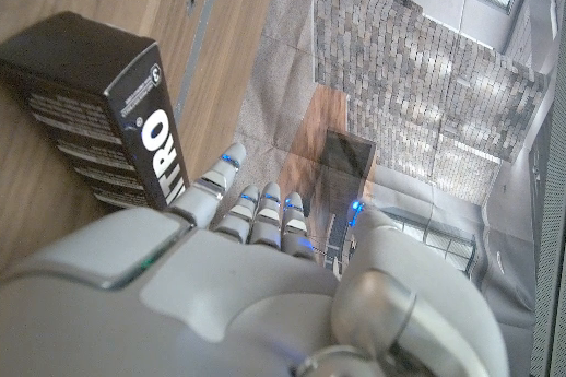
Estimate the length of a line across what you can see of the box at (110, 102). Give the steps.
Physical span ≈ 6.5 cm
Opposite edges: (56, 147), (161, 61)
Apparent span = √((161 - 56)² + (147 - 61)²) = 136 px
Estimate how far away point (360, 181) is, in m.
0.569
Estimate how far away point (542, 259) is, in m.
1.248
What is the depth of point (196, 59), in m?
0.254
